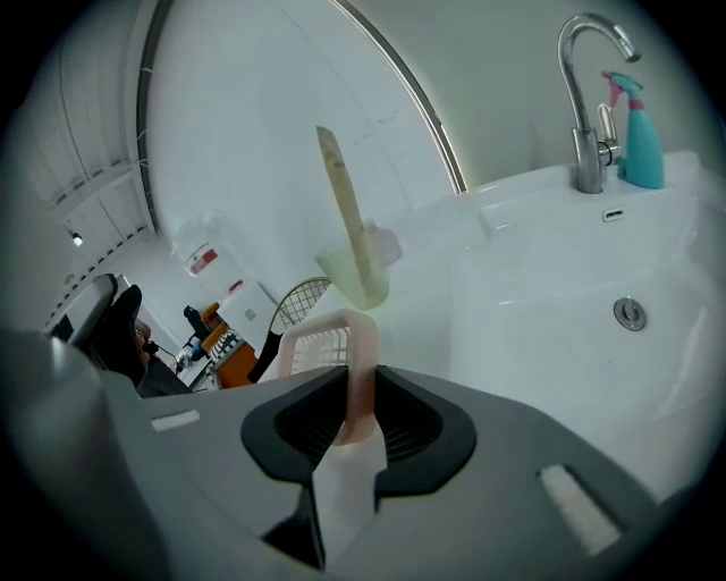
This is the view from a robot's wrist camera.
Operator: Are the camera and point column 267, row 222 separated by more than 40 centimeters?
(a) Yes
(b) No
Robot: a
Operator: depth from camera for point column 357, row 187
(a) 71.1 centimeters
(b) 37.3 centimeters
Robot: b
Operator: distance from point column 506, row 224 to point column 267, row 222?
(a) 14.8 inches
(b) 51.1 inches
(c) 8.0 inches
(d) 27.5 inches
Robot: d
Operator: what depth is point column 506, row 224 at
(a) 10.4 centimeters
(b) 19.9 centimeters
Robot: b
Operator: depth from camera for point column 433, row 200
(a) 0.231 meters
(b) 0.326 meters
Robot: b
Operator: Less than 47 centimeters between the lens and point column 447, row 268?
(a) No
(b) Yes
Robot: b
